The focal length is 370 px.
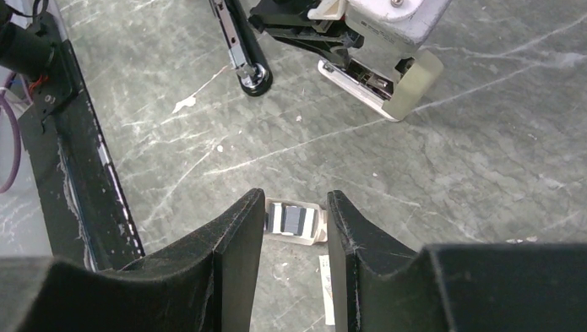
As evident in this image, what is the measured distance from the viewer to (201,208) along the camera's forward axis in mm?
393

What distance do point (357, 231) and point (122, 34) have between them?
0.541m

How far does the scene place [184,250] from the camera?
0.287ft

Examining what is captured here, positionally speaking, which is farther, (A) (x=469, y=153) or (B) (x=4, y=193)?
(B) (x=4, y=193)

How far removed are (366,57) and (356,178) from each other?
123mm

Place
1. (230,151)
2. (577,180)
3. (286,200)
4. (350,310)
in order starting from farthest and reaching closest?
(230,151) → (286,200) → (577,180) → (350,310)

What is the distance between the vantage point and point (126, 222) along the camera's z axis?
430 millimetres

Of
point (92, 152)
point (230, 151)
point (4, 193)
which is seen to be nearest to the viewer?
point (230, 151)

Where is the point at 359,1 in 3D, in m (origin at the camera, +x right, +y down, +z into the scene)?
(0.030, -0.075, 0.162)

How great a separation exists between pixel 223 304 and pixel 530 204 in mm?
272

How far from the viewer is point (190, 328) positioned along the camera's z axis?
0.062m

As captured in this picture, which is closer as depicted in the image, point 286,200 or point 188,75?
point 286,200

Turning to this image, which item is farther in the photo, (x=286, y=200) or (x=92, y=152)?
(x=92, y=152)

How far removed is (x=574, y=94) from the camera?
0.903 ft

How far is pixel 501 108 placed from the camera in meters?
0.295

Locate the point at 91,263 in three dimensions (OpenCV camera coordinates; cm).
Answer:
(-23.0, 11.1, 43.0)

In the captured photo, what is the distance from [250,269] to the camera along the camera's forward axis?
0.394 feet

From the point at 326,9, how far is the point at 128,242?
34.9 centimetres

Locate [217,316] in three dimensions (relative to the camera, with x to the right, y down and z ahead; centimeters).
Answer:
(-1.6, 3.2, 7.9)

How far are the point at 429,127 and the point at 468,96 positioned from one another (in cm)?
4.2

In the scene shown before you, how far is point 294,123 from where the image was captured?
0.372 m

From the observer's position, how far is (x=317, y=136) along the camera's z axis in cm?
35.8

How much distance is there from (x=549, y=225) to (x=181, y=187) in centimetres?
34.7
